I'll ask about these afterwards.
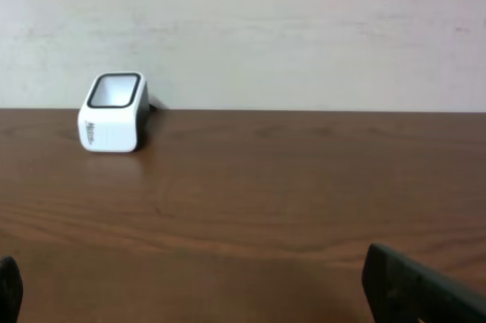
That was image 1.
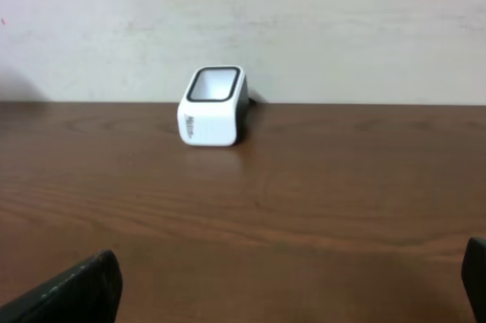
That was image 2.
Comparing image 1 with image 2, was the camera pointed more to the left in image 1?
no
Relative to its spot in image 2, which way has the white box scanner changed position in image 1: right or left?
left
